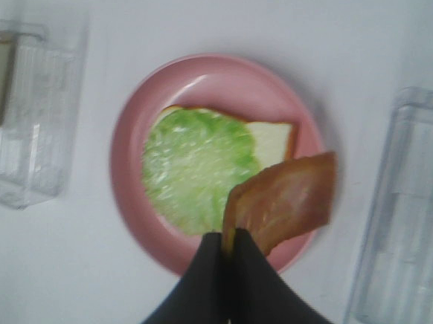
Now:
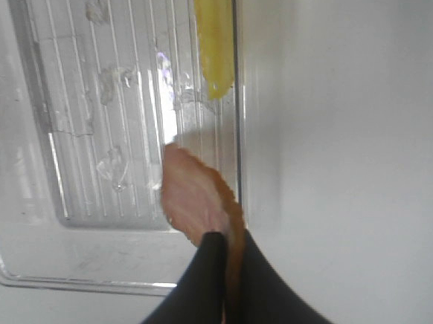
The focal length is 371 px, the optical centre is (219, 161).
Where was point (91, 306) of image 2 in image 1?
out of view
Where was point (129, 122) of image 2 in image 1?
out of view
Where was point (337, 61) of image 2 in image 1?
out of view
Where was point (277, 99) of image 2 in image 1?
out of view
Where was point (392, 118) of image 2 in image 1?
out of view
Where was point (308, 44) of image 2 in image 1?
out of view
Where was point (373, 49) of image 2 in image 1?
out of view
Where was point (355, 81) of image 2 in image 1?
out of view
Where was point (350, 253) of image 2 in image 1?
out of view
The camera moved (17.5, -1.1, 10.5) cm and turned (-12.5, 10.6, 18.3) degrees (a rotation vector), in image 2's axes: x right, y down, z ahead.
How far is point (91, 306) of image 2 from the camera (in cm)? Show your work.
In image 1: out of view, so can't triangulate
Depth ≈ 25.9 cm
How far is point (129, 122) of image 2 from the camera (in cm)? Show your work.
In image 1: out of view, so can't triangulate
Depth ≈ 21.3 cm
